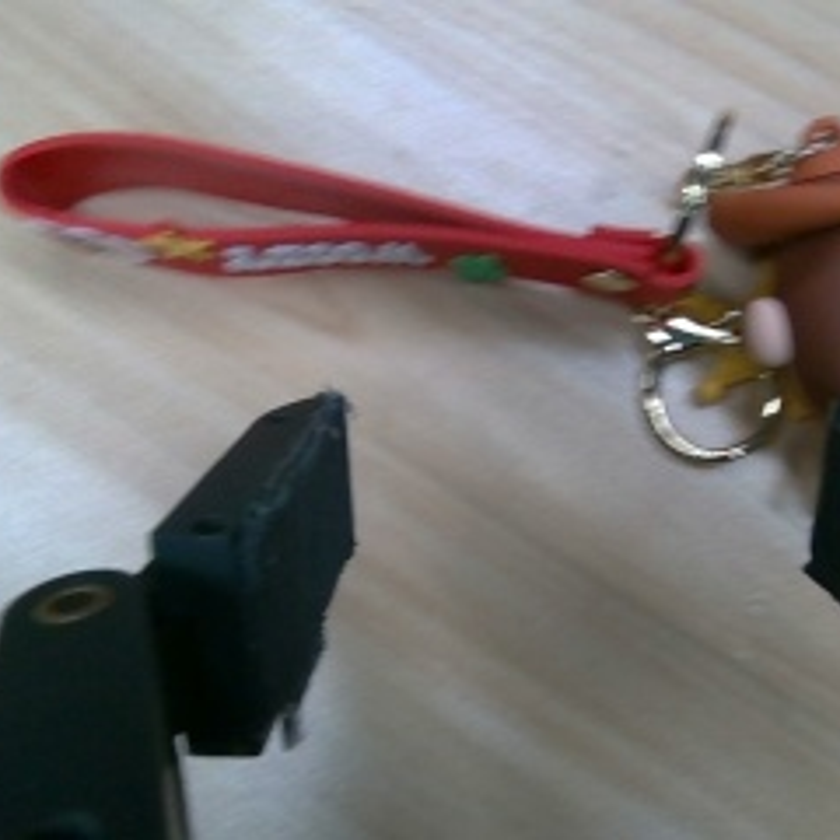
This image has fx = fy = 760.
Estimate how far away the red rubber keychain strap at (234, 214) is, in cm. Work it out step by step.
Real size: about 10.5 cm
Opposite edges: (2, 169), (665, 300)
Size in the image = sqrt((665 - 2)^2 + (300 - 169)^2) = 676 px
Depth = focal length * real size / size in the image = 760 * 10.5 / 676 = 11.8 cm
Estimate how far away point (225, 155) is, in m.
0.12
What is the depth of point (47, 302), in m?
0.13
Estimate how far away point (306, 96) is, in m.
0.14
